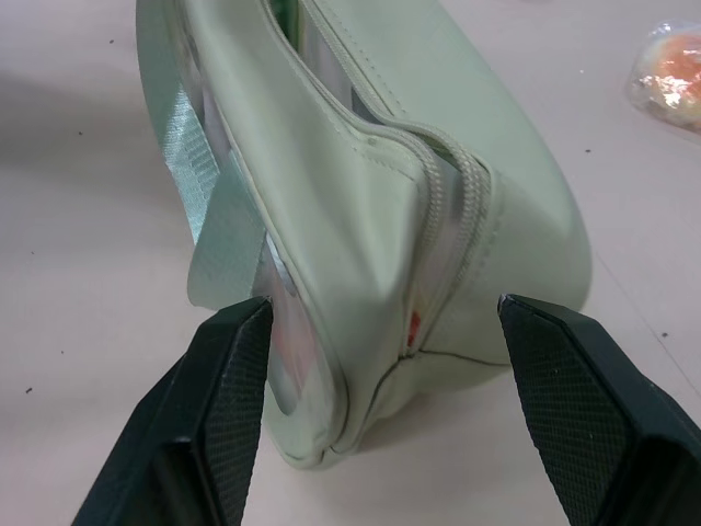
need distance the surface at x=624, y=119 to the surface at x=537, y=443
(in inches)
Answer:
15.1 in
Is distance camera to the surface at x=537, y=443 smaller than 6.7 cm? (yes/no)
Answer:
No
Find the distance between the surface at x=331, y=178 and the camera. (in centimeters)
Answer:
10.4 cm
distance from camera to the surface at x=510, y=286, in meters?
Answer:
0.116 m
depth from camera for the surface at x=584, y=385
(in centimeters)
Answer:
6.9 cm
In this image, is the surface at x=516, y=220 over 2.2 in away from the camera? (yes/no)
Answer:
Yes
